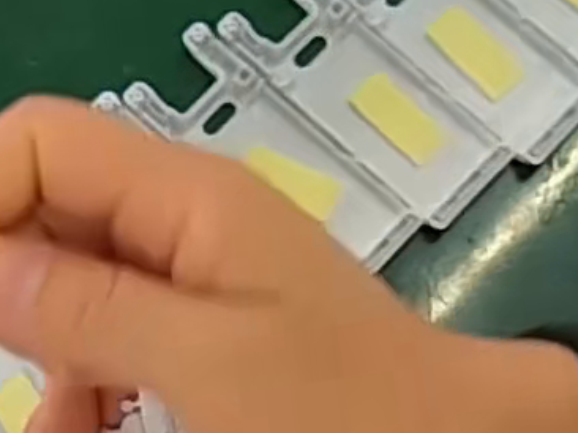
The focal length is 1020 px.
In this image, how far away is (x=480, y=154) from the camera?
13.66 inches

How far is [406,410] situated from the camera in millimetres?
208

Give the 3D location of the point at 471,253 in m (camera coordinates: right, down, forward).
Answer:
(0.062, 0.013, 0.348)

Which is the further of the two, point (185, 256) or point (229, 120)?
point (229, 120)

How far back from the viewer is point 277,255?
0.646 feet

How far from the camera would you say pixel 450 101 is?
0.356 m

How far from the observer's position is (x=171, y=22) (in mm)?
372

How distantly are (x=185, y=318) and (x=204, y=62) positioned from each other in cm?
18.5

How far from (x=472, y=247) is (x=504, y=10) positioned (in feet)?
0.281

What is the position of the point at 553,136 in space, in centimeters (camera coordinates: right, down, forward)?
(8.9, -2.7, 34.6)

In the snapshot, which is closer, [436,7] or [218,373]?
[218,373]

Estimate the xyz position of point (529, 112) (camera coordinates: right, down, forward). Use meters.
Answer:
(0.082, -0.035, 0.350)

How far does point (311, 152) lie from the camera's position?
1.169 feet

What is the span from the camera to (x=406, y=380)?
0.685 feet

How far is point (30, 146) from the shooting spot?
20.4 centimetres

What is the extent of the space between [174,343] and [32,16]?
224mm

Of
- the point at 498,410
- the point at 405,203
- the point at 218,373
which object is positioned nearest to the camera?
the point at 218,373

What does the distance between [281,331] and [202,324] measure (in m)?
0.015

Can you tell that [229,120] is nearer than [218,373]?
No

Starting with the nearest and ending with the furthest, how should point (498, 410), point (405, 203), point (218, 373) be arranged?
point (218, 373) → point (498, 410) → point (405, 203)

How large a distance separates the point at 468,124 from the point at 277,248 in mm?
173

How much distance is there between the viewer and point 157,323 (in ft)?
0.632

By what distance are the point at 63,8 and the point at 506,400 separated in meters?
0.237
